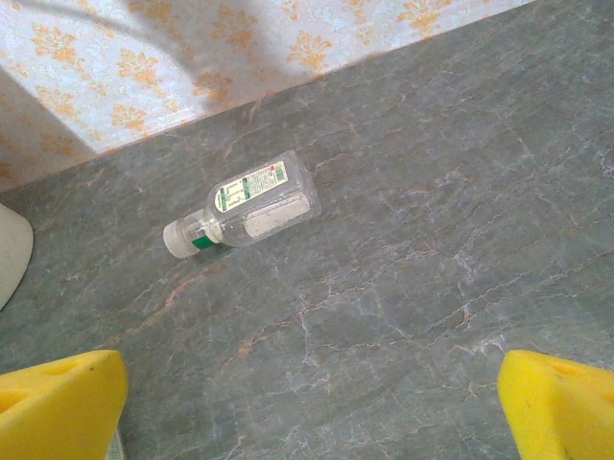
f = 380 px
Point to the white-capped bottle, then give the depth in meters.
[251, 205], 0.352 metres
